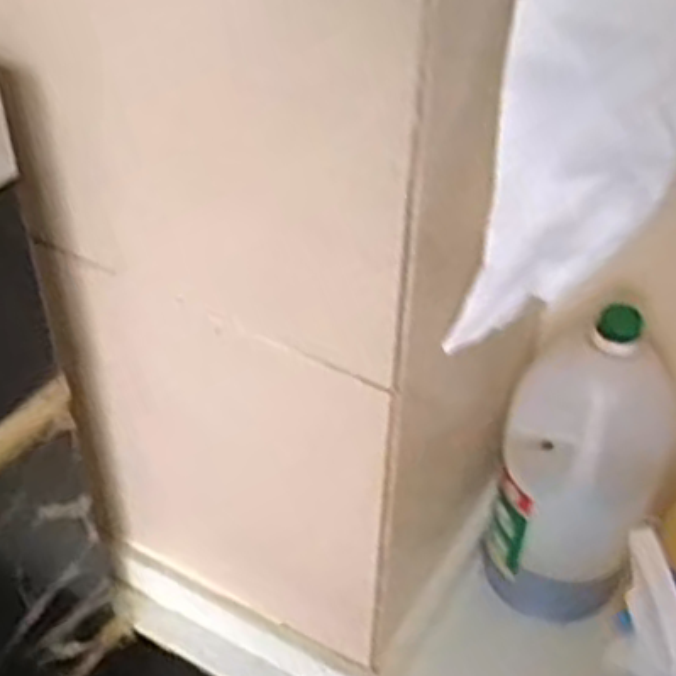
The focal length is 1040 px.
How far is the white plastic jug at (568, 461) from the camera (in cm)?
78.4
